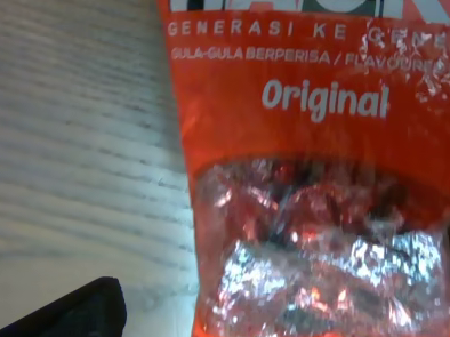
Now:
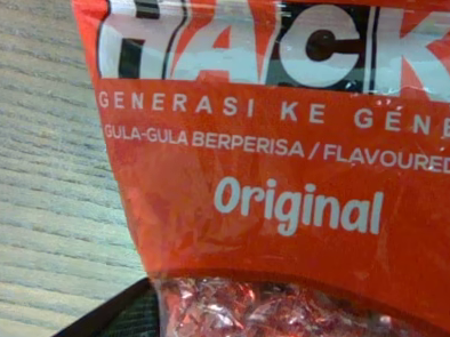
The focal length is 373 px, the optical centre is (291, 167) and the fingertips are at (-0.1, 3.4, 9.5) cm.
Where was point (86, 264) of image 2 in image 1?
[142, 184]
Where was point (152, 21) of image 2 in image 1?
out of view
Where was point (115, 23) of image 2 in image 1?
out of view
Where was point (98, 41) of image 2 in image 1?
out of view
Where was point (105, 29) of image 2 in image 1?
out of view
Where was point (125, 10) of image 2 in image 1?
out of view
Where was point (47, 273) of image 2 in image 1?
[109, 192]
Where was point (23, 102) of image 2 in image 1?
[103, 38]
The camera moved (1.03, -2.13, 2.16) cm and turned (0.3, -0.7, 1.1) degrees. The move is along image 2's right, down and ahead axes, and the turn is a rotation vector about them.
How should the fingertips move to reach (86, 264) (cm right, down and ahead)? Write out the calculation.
In image 1: (142, 184)
Lens distortion: small
Without the rotation = (142, 184) rotated by (-0.3, 0.7, -1.1) degrees = (148, 189)
Disparity in y = 189 - 264 = -75 px
Pixels from centre = 189 - 167 = 22 px
Depth = (focal length * move down - pixels from centre * move ahead) / disparity = (373 * (-2.13) - 22 * 2.16) / (-75) = (-794.49 - 47.52) / (-75) = -842.01 / (-75) = 11.2 cm
Right of the camera = (x - centre x) * depth / focal length = (86 - 291) * 11.2 / 373 = -6.2 cm
Down from the camera = (y - centre y) * depth / focal length = (264 - 167) * 11.2 / 373 = 2.9 cm
Offset = (right, down, depth) - fingertips = (-6.2, 2.9, 11.2) - (-0.1, 3.4, 9.5) = (-6.1, -0.5, 1.7) cm
If I closed now, would that point be between the fingertips? no
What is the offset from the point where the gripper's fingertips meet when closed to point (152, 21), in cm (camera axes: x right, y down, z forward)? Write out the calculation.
In image 1: out of view, so can't triangulate
Depth: about 7.5 cm
Right of the camera = (x - centre x) * depth / focal length = (152 - 291) * 7.5 / 373 = -2.8 cm
Down from the camera = (y - centre y) * depth / focal length = (21 - 167) * 7.5 / 373 = -2.9 cm
Offset = (right, down, depth) - fingertips = (-2.8, -2.9, 7.5) - (-0.1, 3.4, 9.5) = (-2.7, -6.3, -2.0) cm
If I closed now, would that point be between the fingertips? no
